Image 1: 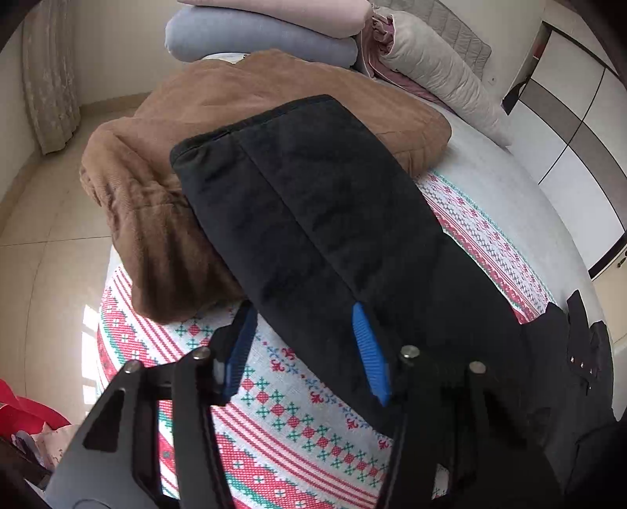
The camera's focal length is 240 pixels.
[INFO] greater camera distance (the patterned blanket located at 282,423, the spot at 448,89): the spot at 448,89
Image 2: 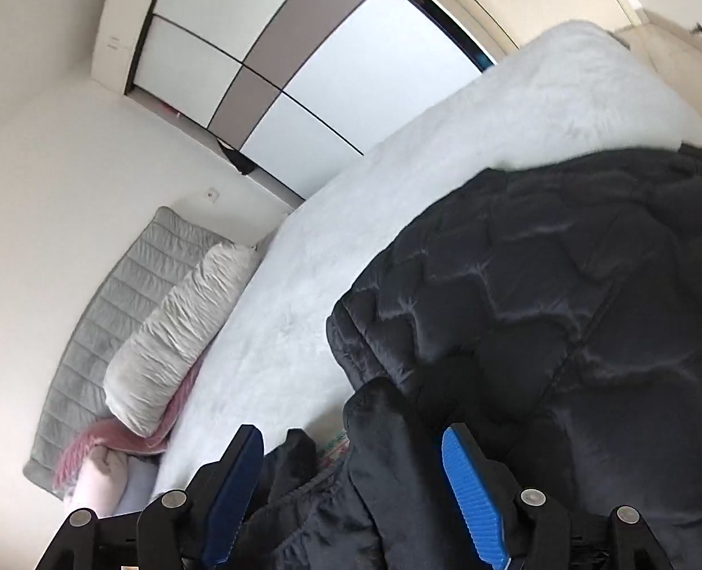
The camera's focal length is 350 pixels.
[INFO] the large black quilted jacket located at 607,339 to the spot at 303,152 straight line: 248.1 cm
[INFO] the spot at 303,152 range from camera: 238.3 cm
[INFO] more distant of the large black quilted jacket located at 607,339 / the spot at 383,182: the spot at 383,182
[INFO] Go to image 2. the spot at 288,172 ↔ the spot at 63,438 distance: 239.3 cm
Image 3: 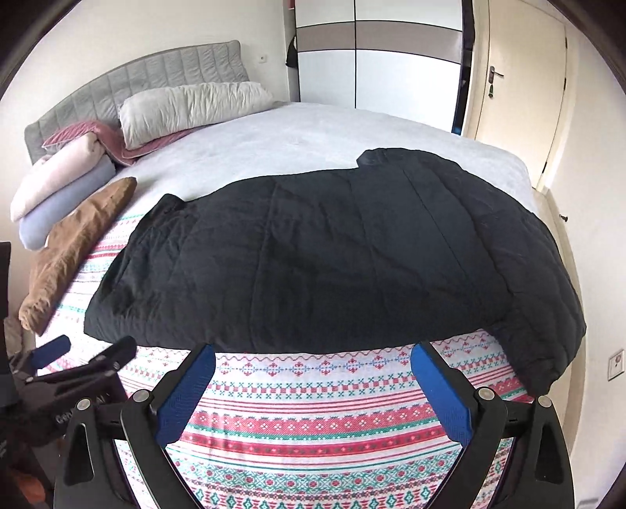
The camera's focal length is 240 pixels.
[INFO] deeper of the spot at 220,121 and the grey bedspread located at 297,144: the spot at 220,121
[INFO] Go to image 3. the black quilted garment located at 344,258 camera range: 31.9 cm
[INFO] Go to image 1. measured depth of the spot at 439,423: 4.1 cm
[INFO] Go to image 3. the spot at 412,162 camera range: 48.3 cm
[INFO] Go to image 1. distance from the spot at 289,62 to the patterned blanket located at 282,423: 52.9 cm
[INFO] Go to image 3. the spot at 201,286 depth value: 29.9 cm
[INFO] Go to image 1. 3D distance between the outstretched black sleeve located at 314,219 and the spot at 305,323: 5.6 cm
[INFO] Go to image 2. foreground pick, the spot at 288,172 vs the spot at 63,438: the spot at 63,438
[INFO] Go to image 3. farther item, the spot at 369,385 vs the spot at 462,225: the spot at 462,225
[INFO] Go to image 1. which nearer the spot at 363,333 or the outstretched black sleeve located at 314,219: the spot at 363,333
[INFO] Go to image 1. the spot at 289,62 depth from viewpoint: 36.4 cm
